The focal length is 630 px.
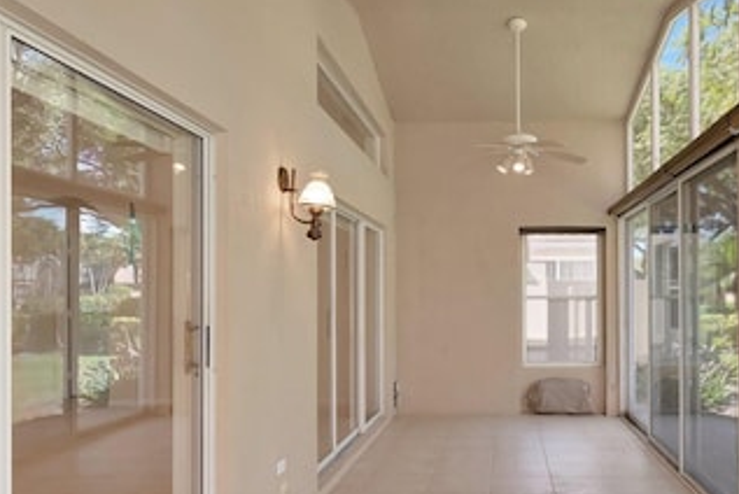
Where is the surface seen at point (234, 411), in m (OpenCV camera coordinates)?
(-0.58, 0.76, 3.02)

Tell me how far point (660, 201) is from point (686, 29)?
145 centimetres

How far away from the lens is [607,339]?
6836 millimetres

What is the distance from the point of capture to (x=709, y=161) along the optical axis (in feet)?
12.3

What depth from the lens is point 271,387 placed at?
3.46 metres

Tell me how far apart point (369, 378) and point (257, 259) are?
3269mm

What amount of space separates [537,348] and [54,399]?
580 cm

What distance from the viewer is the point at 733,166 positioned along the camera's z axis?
11.3 feet

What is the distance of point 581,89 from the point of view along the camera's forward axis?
6.38 m

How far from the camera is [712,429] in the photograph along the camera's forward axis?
375 cm

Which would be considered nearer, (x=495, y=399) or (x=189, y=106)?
(x=189, y=106)

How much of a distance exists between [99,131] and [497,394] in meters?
5.62

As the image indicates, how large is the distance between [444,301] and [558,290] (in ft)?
4.46

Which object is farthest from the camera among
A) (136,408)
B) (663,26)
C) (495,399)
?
(495,399)

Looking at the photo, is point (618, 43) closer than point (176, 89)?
No

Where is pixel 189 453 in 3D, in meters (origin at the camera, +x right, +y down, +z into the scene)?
(-0.74, 0.91, 2.90)

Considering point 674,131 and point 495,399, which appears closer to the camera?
point 674,131

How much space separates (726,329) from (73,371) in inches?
130

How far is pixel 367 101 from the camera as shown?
6.06 metres

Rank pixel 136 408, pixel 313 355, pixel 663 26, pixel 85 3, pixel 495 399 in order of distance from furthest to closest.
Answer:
pixel 495 399 > pixel 663 26 > pixel 313 355 > pixel 136 408 > pixel 85 3

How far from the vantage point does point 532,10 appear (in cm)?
485

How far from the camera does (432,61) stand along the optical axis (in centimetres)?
611

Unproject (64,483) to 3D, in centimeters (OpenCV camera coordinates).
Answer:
(-94, 77, 222)
